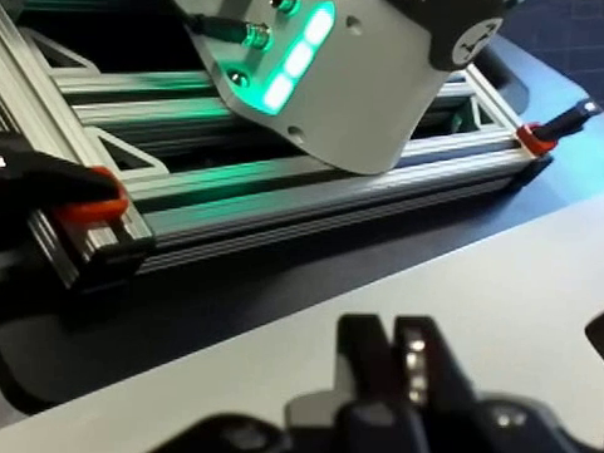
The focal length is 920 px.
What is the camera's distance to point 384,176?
0.622 m

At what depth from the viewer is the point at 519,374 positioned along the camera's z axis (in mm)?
557

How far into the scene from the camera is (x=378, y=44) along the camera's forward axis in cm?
54.9

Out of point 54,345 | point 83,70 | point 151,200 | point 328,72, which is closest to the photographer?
point 54,345

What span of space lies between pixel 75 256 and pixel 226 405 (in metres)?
0.104

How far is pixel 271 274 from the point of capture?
54.9 centimetres

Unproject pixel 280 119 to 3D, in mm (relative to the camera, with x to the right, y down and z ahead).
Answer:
(-14, -66, 574)

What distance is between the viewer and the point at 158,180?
48.1cm

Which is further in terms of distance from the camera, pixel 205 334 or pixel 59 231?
pixel 205 334

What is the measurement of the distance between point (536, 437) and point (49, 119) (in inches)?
15.23

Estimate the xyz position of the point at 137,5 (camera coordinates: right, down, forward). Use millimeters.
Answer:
(-113, -151, 629)

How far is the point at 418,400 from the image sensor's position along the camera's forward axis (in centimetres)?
14.4

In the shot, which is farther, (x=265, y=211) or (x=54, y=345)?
(x=265, y=211)

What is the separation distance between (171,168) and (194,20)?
3.53 inches

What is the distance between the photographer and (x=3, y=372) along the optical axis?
1.317ft

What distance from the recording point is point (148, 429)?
374mm

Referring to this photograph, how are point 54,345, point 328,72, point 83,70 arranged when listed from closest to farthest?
point 54,345 < point 83,70 < point 328,72

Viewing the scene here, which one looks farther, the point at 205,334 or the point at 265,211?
the point at 265,211

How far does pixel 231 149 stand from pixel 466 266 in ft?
0.557

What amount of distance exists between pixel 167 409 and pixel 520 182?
0.496m

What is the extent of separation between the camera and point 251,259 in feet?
1.793

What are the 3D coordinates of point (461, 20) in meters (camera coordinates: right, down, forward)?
(0.089, -0.117, 0.542)

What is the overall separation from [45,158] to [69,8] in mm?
229
